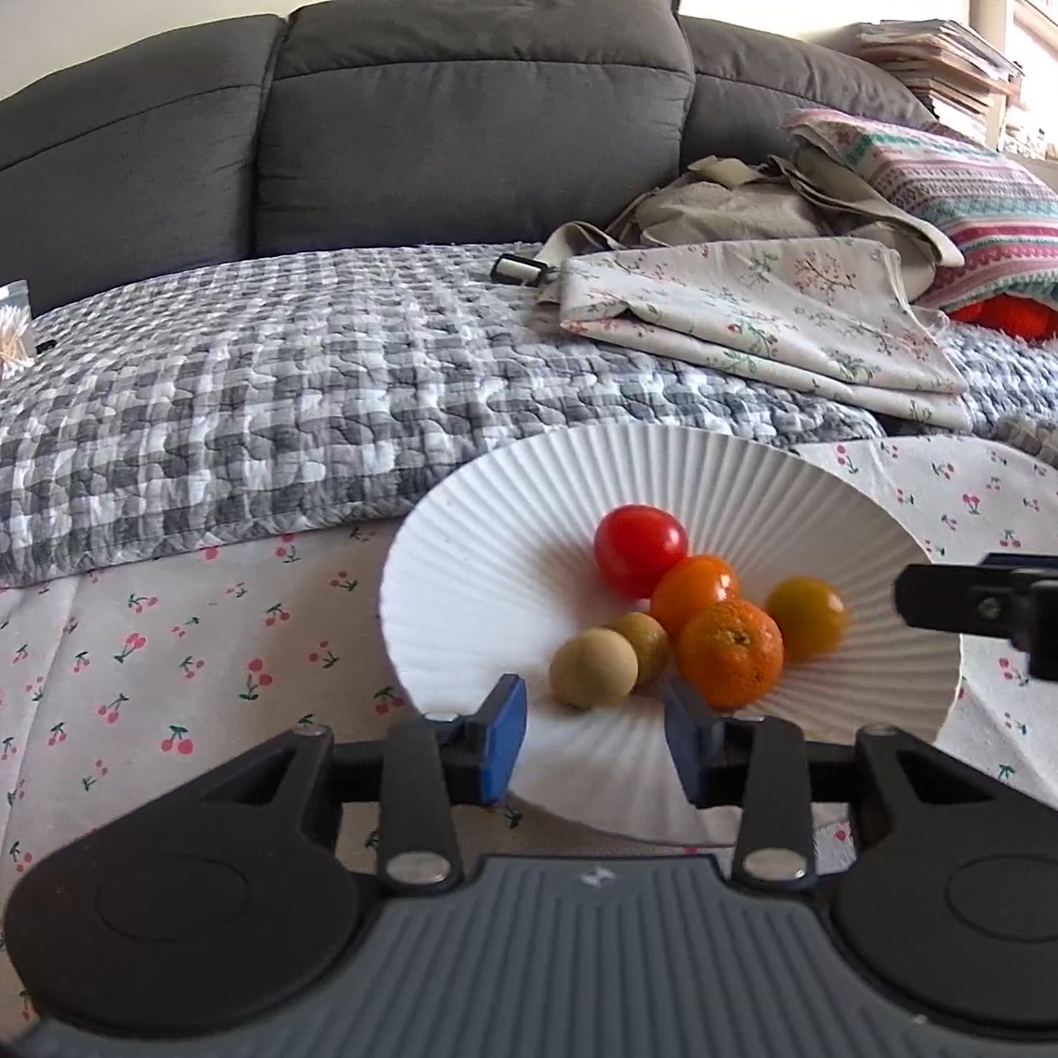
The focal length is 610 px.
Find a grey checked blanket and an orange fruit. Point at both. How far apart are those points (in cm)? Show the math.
Grey checked blanket: pixel (308, 391), depth: about 29.4 cm
Orange fruit: pixel (727, 648), depth: about 19.7 cm
Gap across the image: about 23.1 cm
Depth gap = 29.4 - 19.7 = 9.7 cm
Total distance = sqrt(gap across the image^2 + depth gap^2) = sqrt(23.1^2 + 9.7^2) = 25.1 cm
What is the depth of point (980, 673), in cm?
23.4
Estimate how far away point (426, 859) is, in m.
0.062
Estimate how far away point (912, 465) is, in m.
0.344
